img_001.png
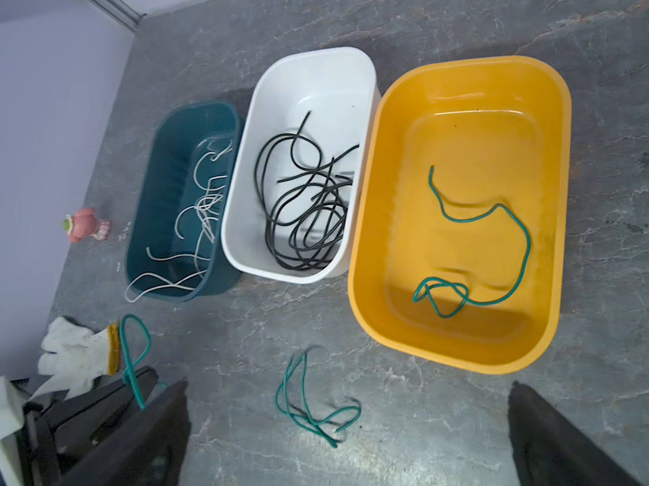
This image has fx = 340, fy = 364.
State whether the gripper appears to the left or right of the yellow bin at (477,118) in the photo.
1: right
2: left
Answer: 2
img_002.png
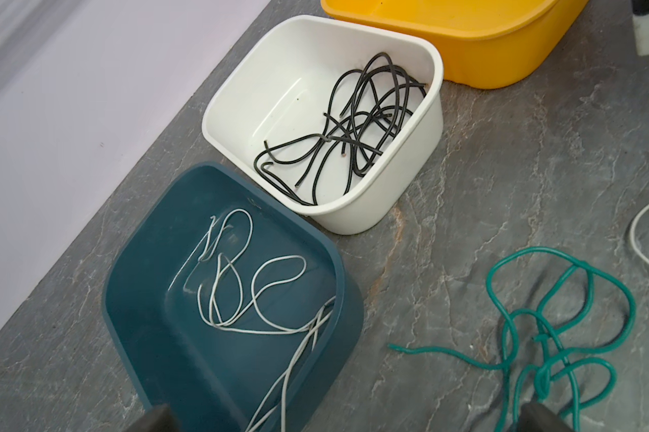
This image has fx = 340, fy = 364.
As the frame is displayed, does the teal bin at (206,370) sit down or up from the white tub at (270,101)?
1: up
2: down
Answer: 2
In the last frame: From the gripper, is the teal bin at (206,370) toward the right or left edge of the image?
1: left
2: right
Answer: 1
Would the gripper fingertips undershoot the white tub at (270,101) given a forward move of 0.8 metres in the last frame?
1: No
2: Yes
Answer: 1
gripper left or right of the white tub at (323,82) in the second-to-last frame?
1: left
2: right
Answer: 2
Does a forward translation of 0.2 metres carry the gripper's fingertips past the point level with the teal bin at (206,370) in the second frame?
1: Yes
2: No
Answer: 1
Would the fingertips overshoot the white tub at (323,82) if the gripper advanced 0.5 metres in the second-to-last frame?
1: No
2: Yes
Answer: 2
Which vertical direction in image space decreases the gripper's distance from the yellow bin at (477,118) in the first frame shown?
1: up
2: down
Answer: 1
